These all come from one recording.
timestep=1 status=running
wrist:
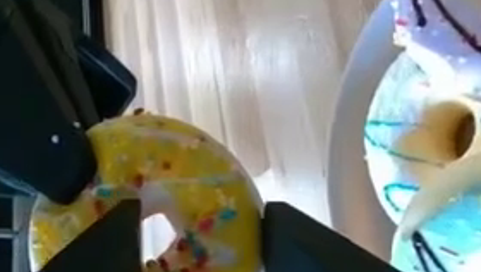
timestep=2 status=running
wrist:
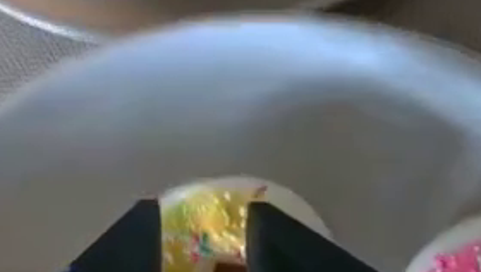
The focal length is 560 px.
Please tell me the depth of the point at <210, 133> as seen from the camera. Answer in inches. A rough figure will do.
approx. 5 in

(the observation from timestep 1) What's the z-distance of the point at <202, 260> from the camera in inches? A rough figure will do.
approx. 4 in

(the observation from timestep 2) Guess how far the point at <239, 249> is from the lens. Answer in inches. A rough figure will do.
approx. 5 in

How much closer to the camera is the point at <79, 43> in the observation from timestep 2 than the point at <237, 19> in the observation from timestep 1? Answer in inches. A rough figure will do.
11 in

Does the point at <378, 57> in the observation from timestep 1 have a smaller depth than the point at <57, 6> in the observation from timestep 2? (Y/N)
N

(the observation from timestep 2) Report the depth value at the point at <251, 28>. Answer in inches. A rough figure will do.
approx. 4 in

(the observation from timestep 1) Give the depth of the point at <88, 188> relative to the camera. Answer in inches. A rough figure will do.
approx. 4 in

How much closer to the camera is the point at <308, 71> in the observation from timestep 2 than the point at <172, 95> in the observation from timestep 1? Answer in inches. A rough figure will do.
15 in

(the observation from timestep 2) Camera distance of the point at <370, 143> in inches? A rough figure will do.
approx. 5 in

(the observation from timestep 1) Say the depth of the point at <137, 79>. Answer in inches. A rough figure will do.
approx. 23 in

